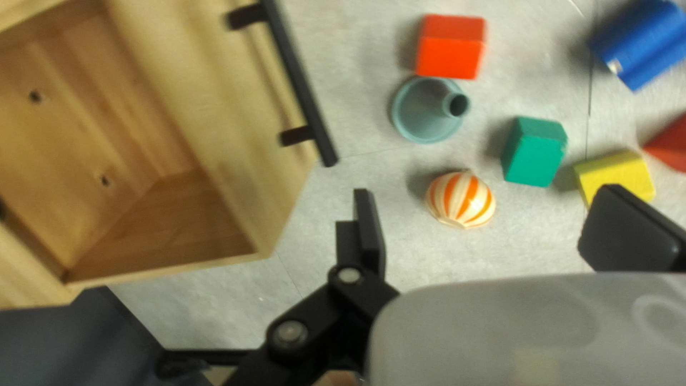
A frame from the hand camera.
Which lies at the greater depth: the striped toy located at (x=461, y=201) or pixel (x=620, y=289)? The striped toy located at (x=461, y=201) is further.
How much distance separates the camera from pixel (x=581, y=368)? I need it in centimetres. Roughly 6.5 cm from the viewpoint.
Of pixel (x=423, y=370) and pixel (x=40, y=317), which has the smaller depth? Pixel (x=423, y=370) is closest.
what is distance between the striped toy located at (x=461, y=201) and pixel (x=423, y=370)
I need it in centimetres. Approximately 23.5 cm.
Which is farther out, pixel (x=79, y=324) or pixel (x=477, y=132)? Pixel (x=79, y=324) is deeper.
Range to pixel (x=614, y=291)? I need it in centimetres. 7.9 cm or so.
